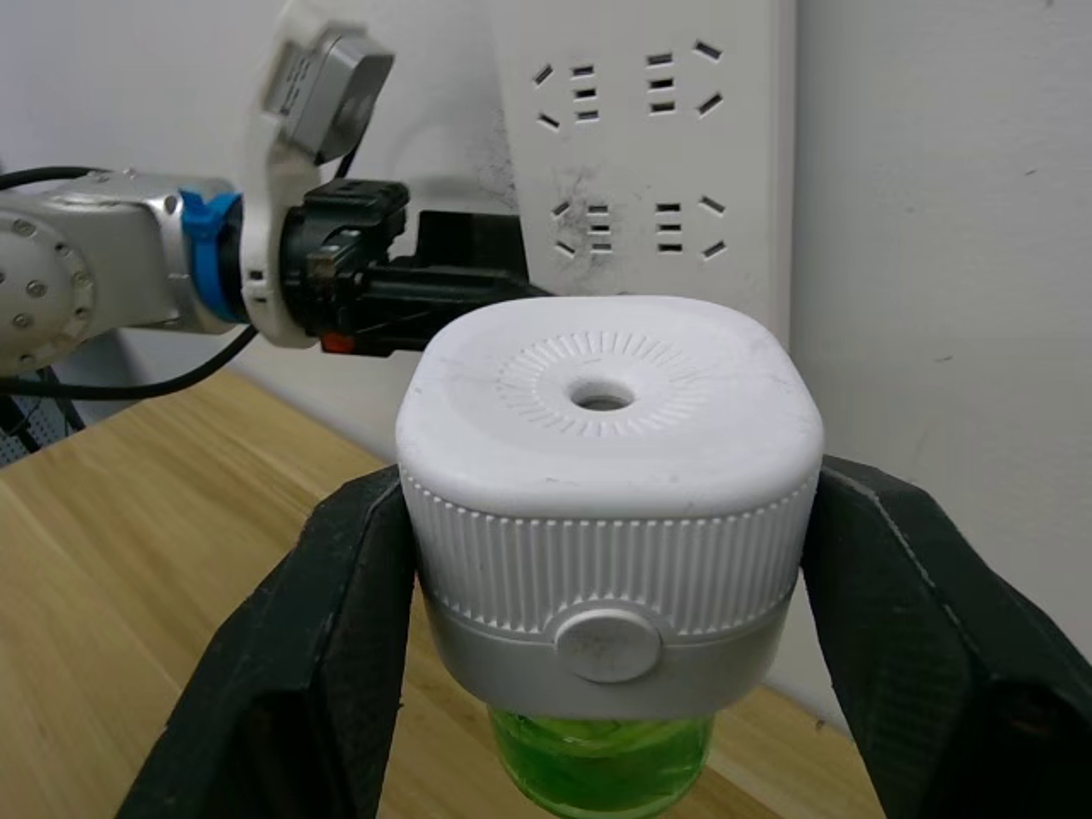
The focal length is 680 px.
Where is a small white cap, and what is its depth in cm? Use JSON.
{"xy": [608, 456], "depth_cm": 7.5}
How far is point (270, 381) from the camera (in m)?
0.609
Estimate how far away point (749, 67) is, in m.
0.173
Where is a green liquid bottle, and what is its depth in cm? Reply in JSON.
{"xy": [577, 768], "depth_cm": 9.9}
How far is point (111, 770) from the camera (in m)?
0.335
